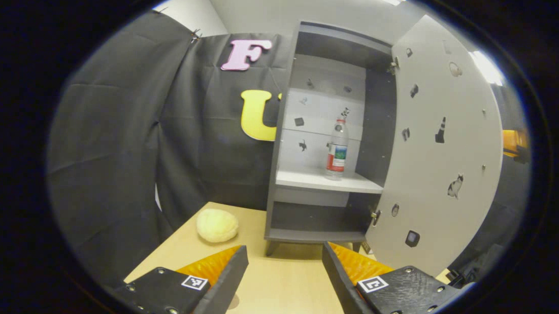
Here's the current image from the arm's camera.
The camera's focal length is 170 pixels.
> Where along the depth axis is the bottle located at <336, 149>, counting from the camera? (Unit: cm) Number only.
49.3
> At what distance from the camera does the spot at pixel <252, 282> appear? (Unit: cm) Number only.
35.7
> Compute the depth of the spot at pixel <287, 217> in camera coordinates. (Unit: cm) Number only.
59.4
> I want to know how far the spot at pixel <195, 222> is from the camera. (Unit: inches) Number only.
25.3
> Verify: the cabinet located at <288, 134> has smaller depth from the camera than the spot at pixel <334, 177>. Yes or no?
No.
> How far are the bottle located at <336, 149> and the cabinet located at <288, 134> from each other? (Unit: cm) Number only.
27.4
